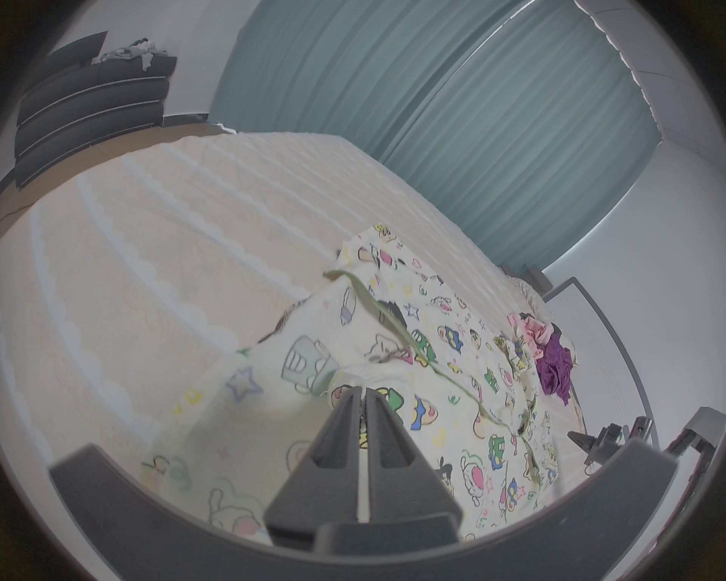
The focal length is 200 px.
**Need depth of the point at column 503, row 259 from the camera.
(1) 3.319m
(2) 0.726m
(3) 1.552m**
3

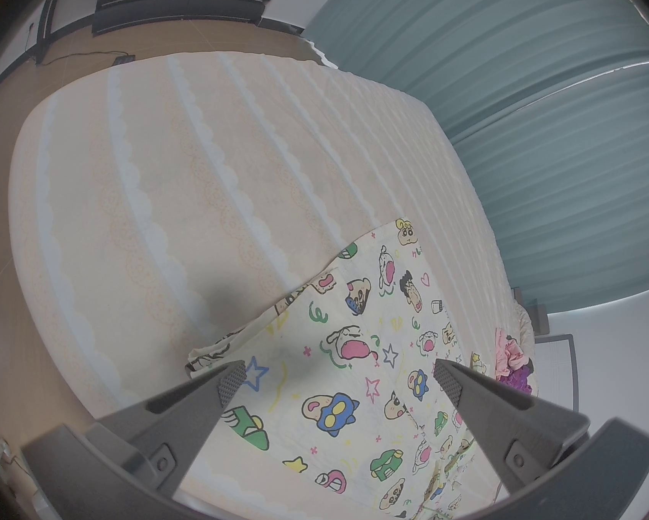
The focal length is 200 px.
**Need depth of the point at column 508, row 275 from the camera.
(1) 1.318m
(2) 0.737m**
1

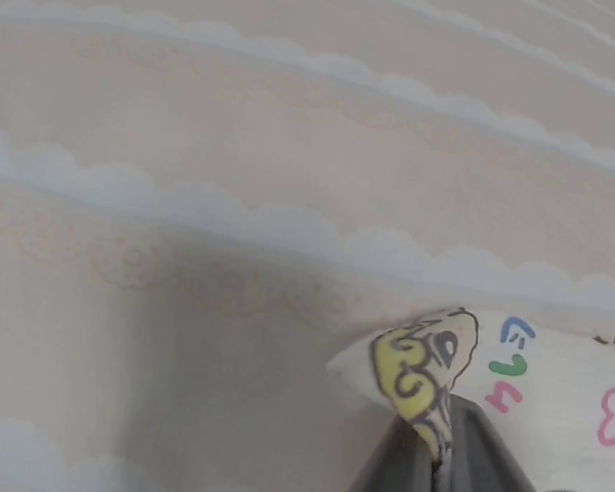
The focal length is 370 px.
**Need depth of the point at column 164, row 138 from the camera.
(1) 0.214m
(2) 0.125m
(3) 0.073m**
2

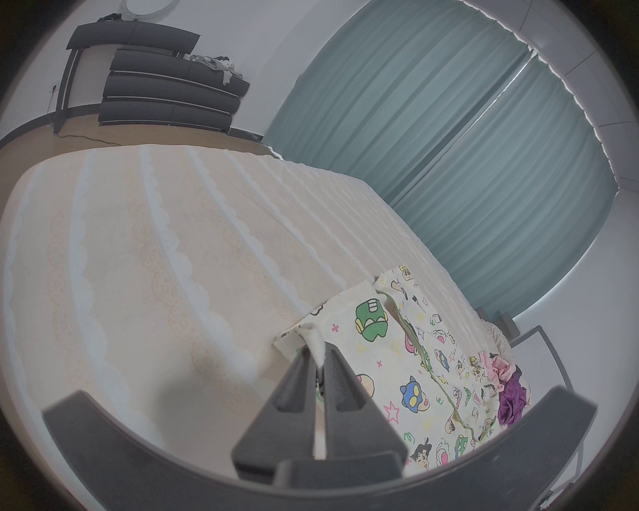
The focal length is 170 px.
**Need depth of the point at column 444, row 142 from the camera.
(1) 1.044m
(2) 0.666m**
1

